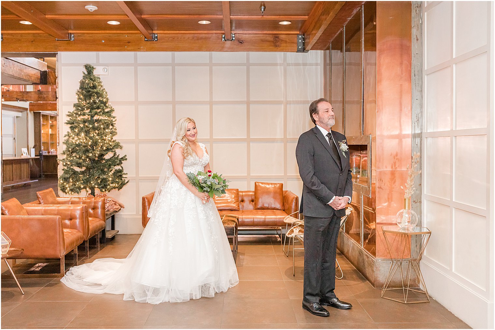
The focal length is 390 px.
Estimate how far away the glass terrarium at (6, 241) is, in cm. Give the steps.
Edges: (2, 231), (2, 255)
Real size ≈ 26.4 cm
Apparent size = 255 − 231 = 24 px
Depth = focal length × real size ÷ apparent size = 390 × 26.4 ÷ 24 = 429.0 cm
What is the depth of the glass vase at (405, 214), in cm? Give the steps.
Edges: (407, 197), (407, 231)
Real size ≈ 36.4 cm
Apparent size = 231 − 197 = 34 px
Depth = focal length × real size ÷ apparent size = 390 × 36.4 ÷ 34 = 417.5 cm
